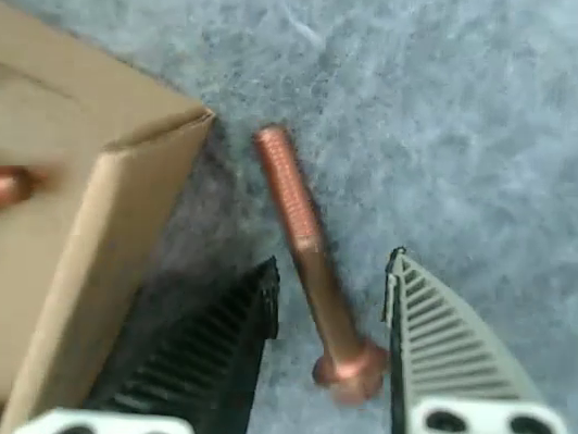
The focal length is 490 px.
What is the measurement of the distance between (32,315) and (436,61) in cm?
15.4

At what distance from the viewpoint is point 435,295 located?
0.366 ft

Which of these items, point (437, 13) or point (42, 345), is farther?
point (437, 13)

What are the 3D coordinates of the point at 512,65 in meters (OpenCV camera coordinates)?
(0.062, -0.042, 0.134)

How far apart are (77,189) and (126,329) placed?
49mm

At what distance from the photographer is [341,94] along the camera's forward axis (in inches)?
5.59

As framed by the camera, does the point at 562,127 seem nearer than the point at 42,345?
No

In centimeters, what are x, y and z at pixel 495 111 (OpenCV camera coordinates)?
(5.9, -3.0, 13.7)

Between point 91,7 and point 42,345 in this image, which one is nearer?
point 42,345

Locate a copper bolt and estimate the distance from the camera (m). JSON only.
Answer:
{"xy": [297, 212], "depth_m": 0.143}

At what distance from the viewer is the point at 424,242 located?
5.88 inches

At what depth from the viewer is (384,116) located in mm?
142

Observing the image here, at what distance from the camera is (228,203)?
0.155 metres

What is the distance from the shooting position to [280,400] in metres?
0.170

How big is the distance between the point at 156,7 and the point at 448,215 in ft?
0.347

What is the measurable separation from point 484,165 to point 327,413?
0.097 m

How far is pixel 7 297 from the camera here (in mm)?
171

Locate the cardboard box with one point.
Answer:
(90,222)

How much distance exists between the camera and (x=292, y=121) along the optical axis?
146mm
